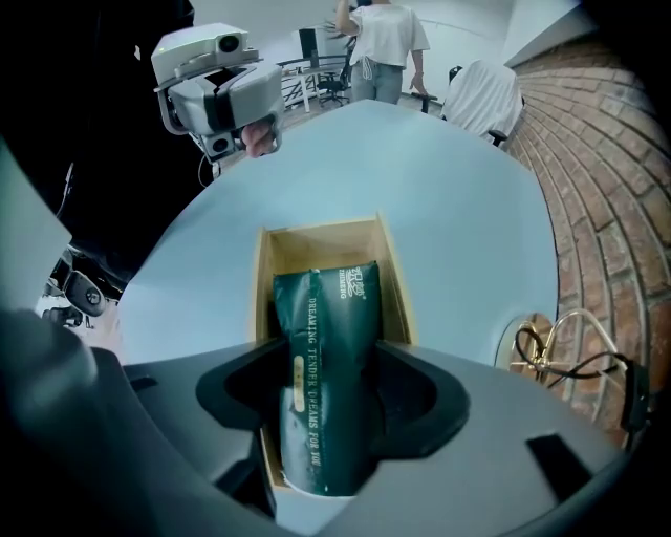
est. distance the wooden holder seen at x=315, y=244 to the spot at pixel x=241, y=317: 14.0 centimeters
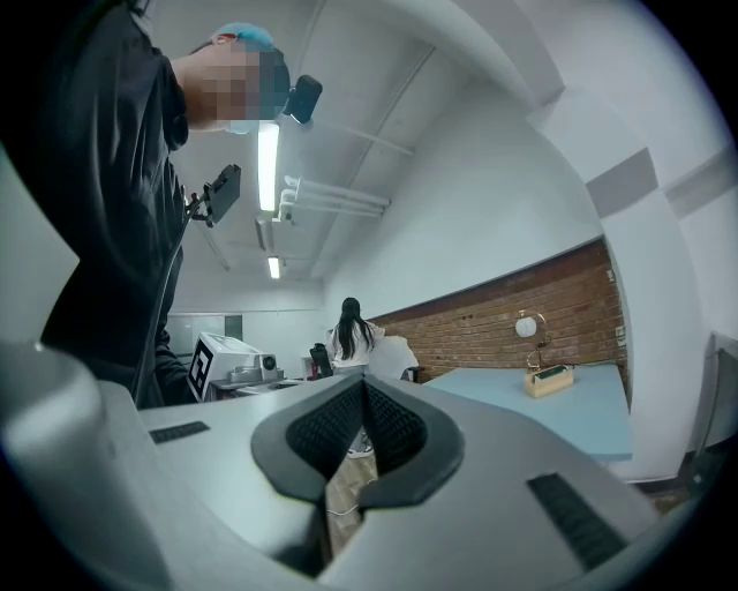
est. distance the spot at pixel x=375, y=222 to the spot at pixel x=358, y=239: 63.3 centimeters
